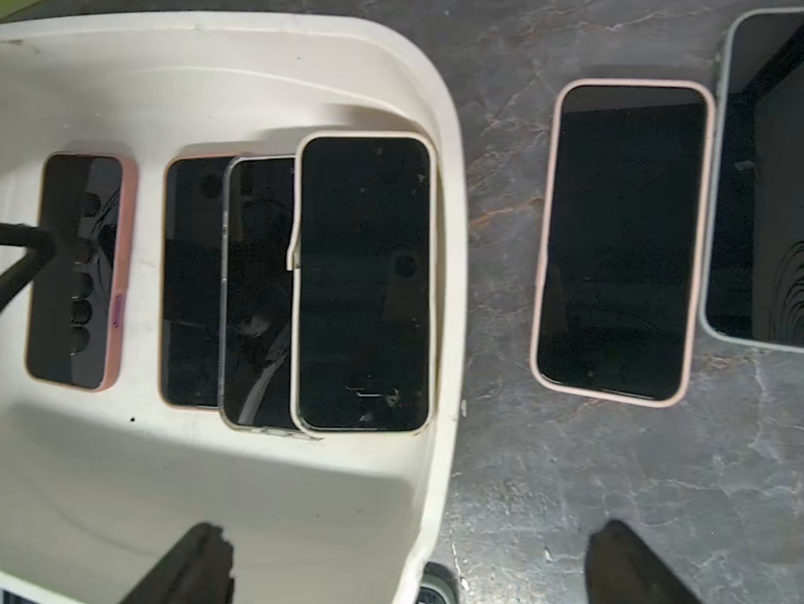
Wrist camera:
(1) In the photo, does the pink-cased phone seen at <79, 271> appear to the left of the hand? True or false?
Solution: true
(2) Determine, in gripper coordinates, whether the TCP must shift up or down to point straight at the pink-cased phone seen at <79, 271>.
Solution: down
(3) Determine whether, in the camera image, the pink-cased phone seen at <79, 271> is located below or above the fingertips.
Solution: above
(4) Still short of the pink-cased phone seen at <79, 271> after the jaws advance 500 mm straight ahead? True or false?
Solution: false
